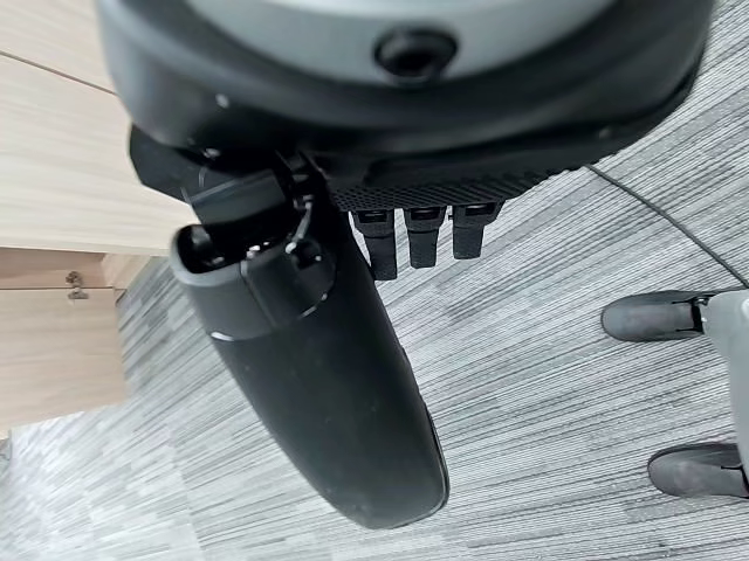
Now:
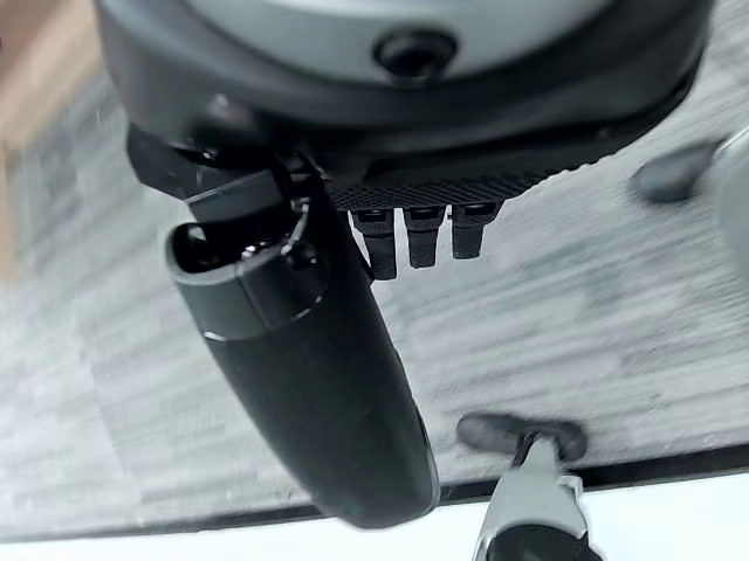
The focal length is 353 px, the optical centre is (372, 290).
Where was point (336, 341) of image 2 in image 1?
on the gripper
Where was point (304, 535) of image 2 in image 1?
out of view
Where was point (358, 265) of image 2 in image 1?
on the gripper
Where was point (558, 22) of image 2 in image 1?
on the gripper
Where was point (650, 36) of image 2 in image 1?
on the gripper
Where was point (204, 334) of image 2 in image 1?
on the gripper
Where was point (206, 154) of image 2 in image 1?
on the gripper
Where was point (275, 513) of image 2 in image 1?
out of view
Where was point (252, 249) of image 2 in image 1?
on the gripper
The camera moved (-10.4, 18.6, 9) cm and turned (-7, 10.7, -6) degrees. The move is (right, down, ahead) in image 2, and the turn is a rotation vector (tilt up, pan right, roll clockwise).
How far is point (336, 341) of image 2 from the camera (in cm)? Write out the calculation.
In image 1: it moves with the camera, so can't triangulate
Depth ≈ 6.5 cm
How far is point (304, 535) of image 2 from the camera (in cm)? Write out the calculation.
In image 1: out of view, so can't triangulate
Depth ≈ 71.2 cm
